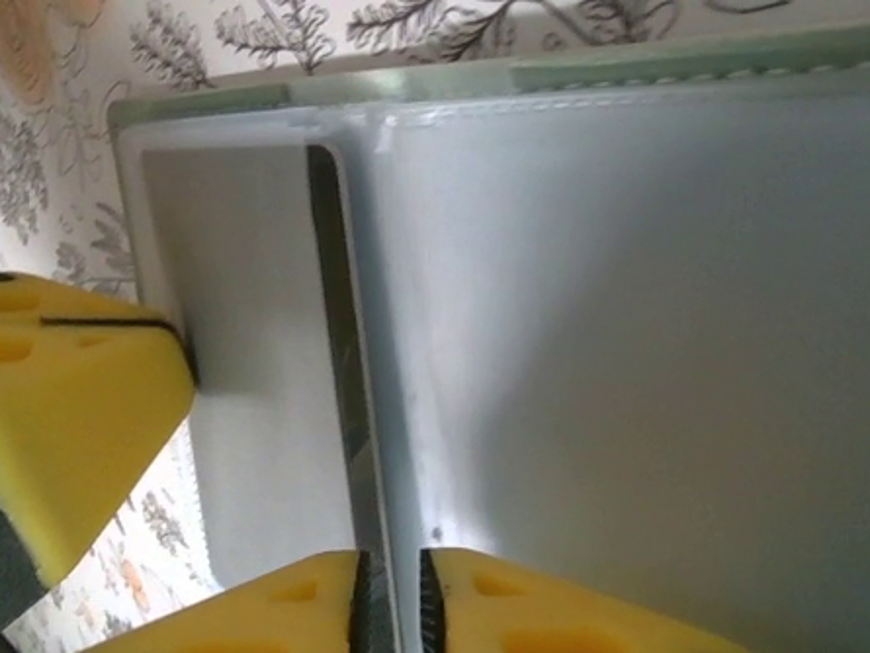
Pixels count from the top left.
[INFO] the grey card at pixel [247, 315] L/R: left
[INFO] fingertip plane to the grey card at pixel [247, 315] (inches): 1.8
